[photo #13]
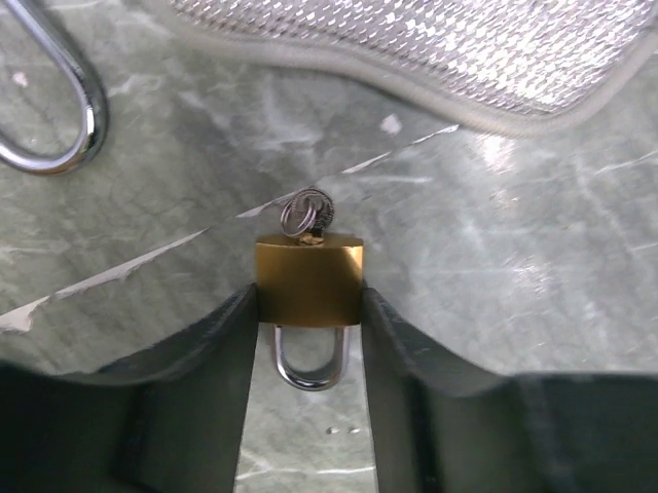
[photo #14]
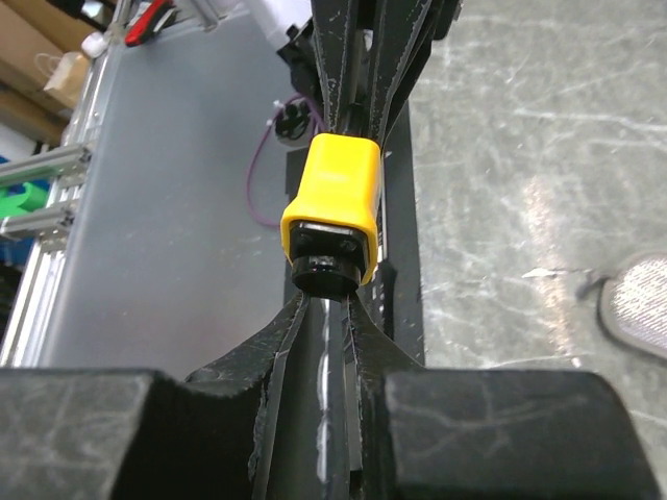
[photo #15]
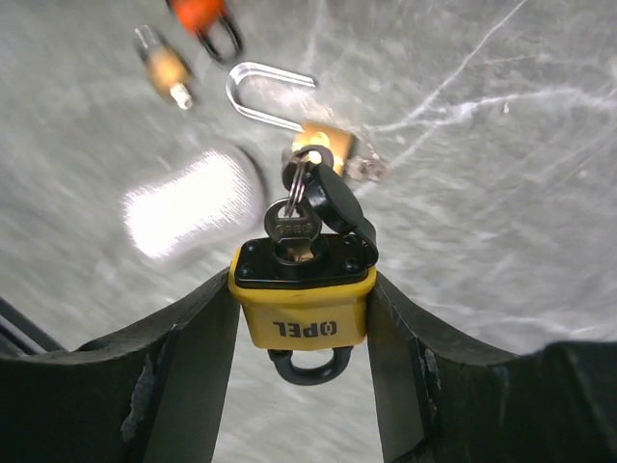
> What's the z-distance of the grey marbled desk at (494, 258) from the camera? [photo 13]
Looks like 147mm.
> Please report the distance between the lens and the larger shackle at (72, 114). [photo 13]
Somewhere near 132mm.
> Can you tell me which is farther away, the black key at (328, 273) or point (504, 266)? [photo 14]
Point (504, 266) is further.
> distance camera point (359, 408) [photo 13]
I'd say 169mm.
